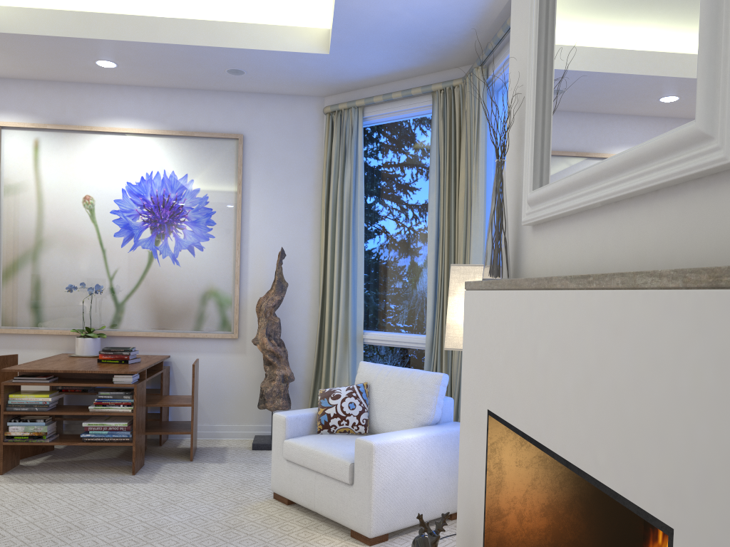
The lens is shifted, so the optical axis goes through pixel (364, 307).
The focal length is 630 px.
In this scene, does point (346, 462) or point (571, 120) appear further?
point (346, 462)

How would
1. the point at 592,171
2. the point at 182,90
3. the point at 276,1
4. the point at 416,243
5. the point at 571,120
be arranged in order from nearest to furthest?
the point at 592,171 → the point at 571,120 → the point at 276,1 → the point at 416,243 → the point at 182,90

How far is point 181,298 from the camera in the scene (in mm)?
4508

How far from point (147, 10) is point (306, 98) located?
1220mm

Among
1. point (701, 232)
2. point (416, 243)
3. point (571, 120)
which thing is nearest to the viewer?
point (701, 232)

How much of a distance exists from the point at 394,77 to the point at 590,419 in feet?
11.4

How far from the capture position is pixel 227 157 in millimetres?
4513

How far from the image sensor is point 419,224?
4.17 meters

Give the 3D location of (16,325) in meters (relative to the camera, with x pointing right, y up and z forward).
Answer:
(-2.44, -0.13, 4.41)

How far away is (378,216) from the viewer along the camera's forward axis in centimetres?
437

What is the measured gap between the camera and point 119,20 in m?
3.63

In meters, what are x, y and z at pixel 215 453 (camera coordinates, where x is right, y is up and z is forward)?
(-0.99, -0.96, 4.17)

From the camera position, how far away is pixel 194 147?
449cm

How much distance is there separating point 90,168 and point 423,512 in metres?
3.29

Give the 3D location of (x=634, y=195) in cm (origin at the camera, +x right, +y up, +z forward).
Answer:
(50, 21, 116)

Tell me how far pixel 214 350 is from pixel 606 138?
3.69 m

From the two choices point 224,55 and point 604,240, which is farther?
point 224,55

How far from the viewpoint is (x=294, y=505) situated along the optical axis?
3202mm

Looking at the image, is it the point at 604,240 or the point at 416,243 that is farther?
the point at 416,243

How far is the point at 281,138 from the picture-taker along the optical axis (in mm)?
4559

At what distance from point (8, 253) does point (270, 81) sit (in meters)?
2.17

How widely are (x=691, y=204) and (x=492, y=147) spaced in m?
2.77

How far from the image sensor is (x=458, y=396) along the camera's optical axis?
3736 mm
